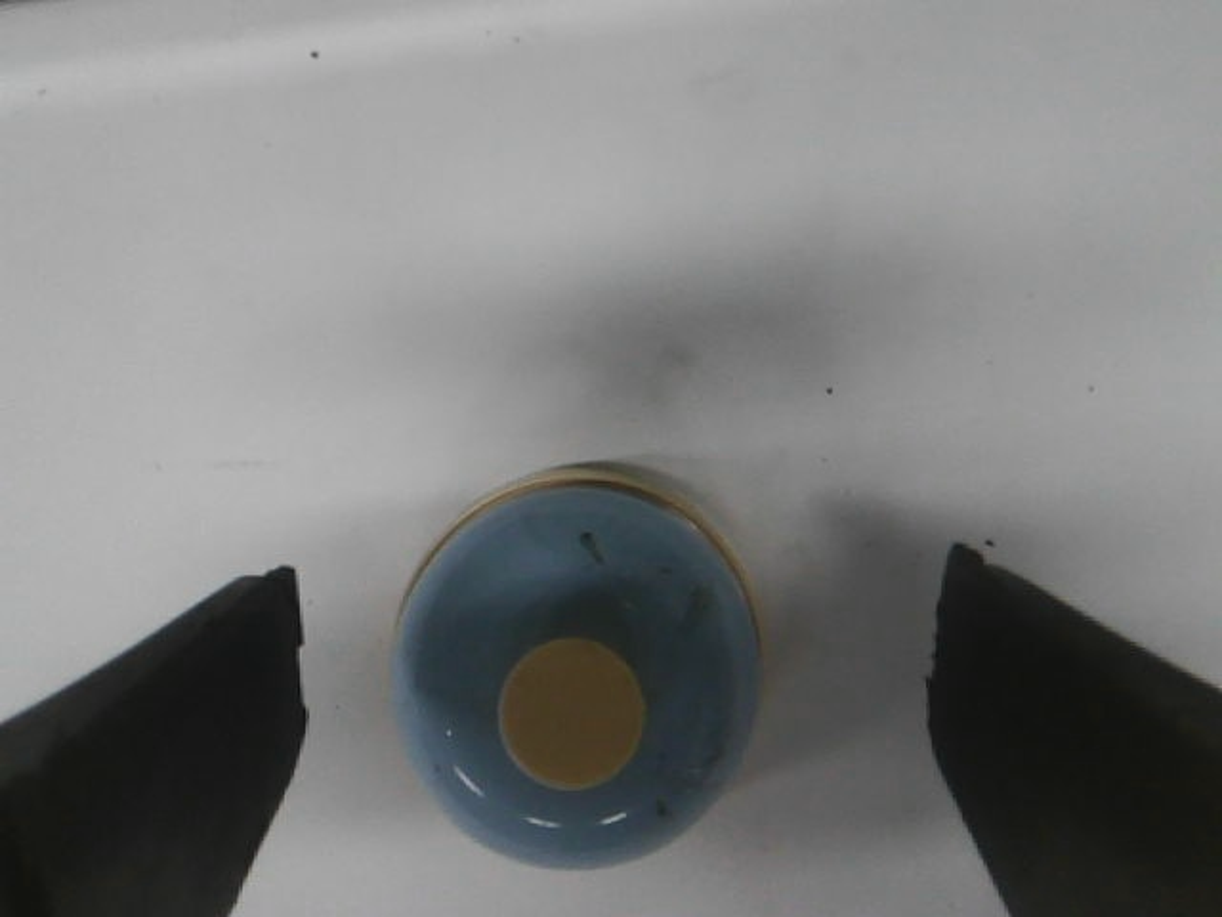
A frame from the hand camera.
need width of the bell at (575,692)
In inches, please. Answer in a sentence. To grasp the bell at (575,692), the gripper must open about 2.2 in.
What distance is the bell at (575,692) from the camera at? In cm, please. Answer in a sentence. Looking through the camera, the bell at (575,692) is about 13.3 cm away.
